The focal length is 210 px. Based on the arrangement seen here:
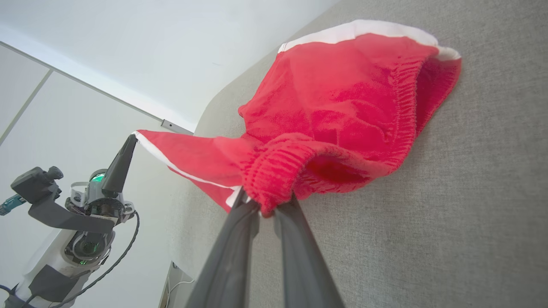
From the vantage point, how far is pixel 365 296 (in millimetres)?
130

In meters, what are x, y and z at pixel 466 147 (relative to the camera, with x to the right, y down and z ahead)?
(0.103, -0.003, 0.108)

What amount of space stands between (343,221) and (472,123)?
9.7 cm

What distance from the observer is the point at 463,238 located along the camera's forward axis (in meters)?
0.101

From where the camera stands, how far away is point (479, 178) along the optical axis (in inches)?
4.01

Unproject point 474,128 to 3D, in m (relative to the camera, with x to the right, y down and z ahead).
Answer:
(0.107, -0.014, 0.108)

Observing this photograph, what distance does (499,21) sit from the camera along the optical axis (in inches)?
4.35

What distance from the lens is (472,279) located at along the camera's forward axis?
9.5 cm

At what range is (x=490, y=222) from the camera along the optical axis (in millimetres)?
95

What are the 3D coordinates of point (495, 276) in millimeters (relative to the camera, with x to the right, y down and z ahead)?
(101, 56, 89)

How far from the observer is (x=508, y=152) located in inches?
3.75

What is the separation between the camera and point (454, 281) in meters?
0.100

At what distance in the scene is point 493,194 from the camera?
0.316ft

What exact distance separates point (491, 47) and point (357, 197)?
117 millimetres

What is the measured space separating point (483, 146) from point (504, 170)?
1.5 cm

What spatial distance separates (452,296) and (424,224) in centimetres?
3.5

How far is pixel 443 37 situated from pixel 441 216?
0.116 m

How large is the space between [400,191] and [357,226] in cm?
3.7
